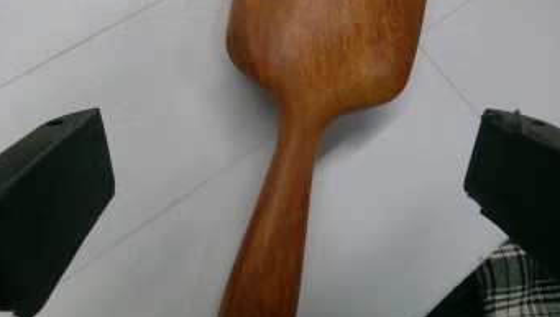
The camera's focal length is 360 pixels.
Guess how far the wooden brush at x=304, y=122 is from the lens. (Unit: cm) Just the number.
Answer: 14.4
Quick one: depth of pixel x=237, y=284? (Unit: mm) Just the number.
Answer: 136
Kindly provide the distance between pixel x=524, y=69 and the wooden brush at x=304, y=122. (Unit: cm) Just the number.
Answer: 14.4
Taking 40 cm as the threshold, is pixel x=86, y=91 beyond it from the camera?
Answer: no
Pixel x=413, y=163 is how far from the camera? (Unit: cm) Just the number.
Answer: 18.1
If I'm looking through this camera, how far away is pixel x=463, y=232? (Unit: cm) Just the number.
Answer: 17.6
